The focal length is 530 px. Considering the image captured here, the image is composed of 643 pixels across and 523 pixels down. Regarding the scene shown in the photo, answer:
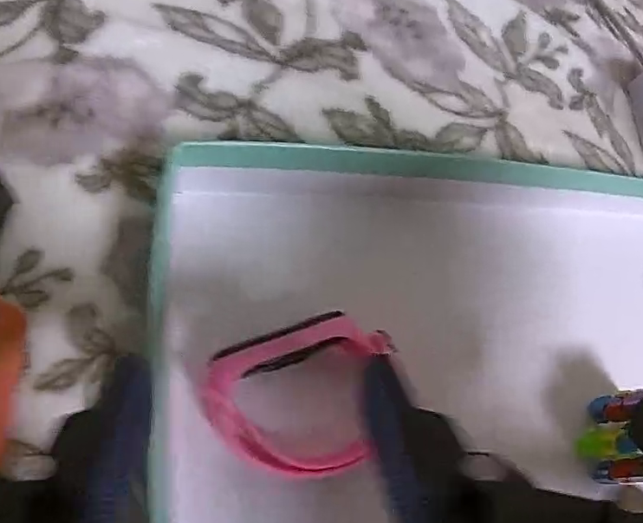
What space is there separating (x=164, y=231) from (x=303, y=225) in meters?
0.059

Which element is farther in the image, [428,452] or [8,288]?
[8,288]

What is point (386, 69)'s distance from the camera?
239mm

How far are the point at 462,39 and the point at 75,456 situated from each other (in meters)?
0.267

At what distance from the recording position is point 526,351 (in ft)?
0.685

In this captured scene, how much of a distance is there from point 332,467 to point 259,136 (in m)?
0.127

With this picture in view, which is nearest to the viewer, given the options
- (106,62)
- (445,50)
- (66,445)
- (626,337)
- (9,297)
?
(66,445)

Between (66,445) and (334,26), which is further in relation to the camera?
(334,26)

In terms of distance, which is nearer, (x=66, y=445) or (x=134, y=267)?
(x=66, y=445)

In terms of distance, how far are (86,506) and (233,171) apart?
0.129 m

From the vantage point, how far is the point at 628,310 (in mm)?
236

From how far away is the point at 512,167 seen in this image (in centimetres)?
20.4

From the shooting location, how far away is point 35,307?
0.162 meters

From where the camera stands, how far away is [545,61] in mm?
280

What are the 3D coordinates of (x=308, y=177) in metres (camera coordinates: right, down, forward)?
(-0.005, -0.030, 0.191)

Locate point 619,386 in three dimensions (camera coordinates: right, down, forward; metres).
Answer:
(0.142, 0.060, 0.220)

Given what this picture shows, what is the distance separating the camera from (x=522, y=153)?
24.9cm

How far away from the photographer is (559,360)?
0.213 meters

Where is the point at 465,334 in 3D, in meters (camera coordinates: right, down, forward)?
(0.057, 0.029, 0.203)

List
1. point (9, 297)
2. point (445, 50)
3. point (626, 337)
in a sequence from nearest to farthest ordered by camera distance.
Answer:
point (9, 297), point (626, 337), point (445, 50)

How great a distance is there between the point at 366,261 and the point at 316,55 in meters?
0.100

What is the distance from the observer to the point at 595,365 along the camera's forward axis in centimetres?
21.9

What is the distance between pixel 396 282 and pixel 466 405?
55 mm
